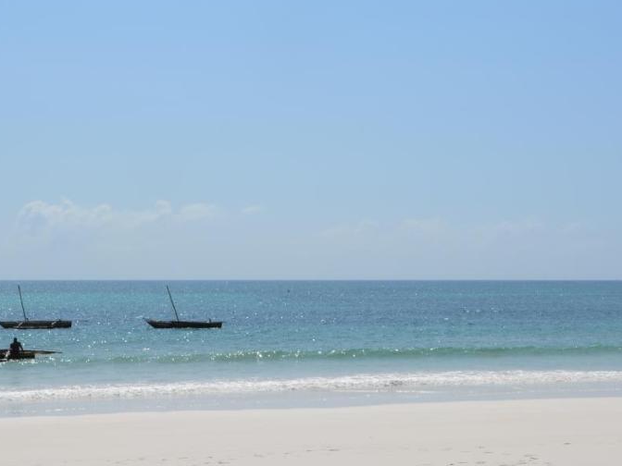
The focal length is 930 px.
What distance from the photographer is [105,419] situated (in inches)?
795

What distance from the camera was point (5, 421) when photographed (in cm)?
2027

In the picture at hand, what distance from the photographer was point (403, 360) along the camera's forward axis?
1520 inches

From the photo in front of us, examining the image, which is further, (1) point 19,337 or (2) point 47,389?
(1) point 19,337

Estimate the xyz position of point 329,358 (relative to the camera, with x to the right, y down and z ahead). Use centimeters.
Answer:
(78, 541, 4014)

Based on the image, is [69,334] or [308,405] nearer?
[308,405]

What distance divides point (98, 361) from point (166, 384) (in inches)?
421

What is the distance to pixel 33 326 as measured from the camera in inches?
2773

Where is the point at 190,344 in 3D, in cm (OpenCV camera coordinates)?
(-675, 627, 5234)

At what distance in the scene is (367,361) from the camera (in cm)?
3825

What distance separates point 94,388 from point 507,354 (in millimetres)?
19982

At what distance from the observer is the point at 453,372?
108 feet

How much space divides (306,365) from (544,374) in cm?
958

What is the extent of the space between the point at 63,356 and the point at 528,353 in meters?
20.8

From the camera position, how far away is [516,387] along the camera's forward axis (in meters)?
27.7

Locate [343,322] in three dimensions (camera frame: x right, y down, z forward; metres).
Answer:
(2.77, 7.54, 78.42)

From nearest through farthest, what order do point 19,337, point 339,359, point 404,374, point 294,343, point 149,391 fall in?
1. point 149,391
2. point 404,374
3. point 339,359
4. point 294,343
5. point 19,337

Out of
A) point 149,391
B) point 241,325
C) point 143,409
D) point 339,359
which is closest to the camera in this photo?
point 143,409

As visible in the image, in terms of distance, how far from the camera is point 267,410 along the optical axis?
2178cm

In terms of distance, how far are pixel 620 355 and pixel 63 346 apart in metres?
30.5

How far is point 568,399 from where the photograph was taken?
2345 centimetres

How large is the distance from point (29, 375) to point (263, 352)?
11445 mm

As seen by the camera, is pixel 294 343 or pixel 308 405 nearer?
pixel 308 405
